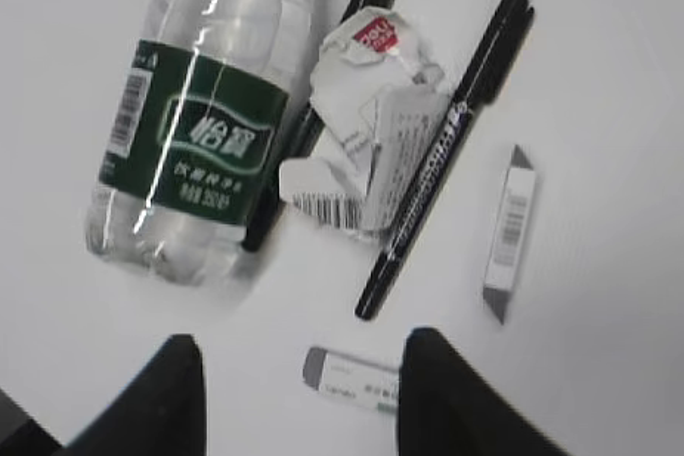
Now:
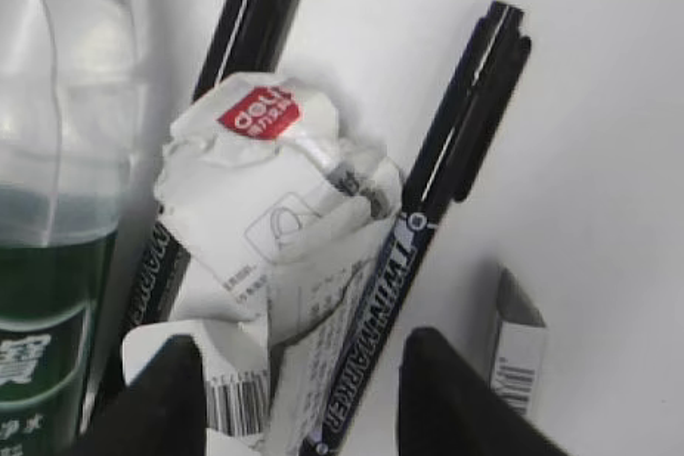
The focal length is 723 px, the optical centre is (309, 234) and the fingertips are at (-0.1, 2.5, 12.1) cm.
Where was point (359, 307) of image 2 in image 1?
[423, 163]
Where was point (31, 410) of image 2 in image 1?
[238, 177]
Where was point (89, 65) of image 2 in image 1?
out of view
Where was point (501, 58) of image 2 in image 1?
[516, 14]
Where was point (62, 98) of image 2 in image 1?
out of view
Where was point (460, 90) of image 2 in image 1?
[492, 30]
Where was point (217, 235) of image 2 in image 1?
[342, 108]
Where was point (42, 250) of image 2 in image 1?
[261, 80]
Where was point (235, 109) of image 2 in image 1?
[362, 32]
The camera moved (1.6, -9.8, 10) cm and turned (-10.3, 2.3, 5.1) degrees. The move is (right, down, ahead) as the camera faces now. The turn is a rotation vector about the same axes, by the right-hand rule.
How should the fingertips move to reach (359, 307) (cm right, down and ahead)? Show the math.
Same point in image 1: (423, 163)
Lens distortion: small
With the camera's turn undone = (423, 163) rotated by (10.3, -2.3, -5.1) degrees = (384, 20)
Parallax in y = 20 - 307 = -287 px
Pixels from centre = 20 - 234 = -214 px
Depth = (focal length * move down - pixels from centre * move ahead) / parallax = (723 * (-9.8) - (-214) * 10) / (-287) = (-7085.4 - (-2140)) / (-287) = -4945.4 / (-287) = 17.2 cm
Right of the camera = (x - centre x) * depth / focal length = (359 - 309) * 17.2 / 723 = 1.2 cm
Down from the camera = (y - centre y) * depth / focal length = (307 - 234) * 17.2 / 723 = 1.7 cm
Offset = (right, down, depth) - fingertips = (1.2, 1.7, 17.2) - (-0.1, 2.5, 12.1) = (1.3, -0.8, 5.1) cm
Between the fingers? no
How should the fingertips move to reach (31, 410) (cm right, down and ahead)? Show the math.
Same point in image 1: (238, 177)
Lens distortion: small
With the camera's turn undone = (238, 177) rotated by (10.3, -2.3, -5.1) degrees = (195, 51)
Parallax in y = 51 - 410 = -359 px
Pixels from centre = 51 - 234 = -183 px
Depth = (focal length * move down - pixels from centre * move ahead) / parallax = (723 * (-9.8) - (-183) * 10) / (-359) = (-7085.4 - (-1830)) / (-359) = -5255.4 / (-359) = 14.6 cm
Right of the camera = (x - centre x) * depth / focal length = (31 - 309) * 14.6 / 723 = -5.6 cm
Down from the camera = (y - centre y) * depth / focal length = (410 - 234) * 14.6 / 723 = 3.6 cm
Offset = (right, down, depth) - fingertips = (-5.6, 3.6, 14.6) - (-0.1, 2.5, 12.1) = (-5.5, 1.1, 2.5) cm
Between the fingers? no
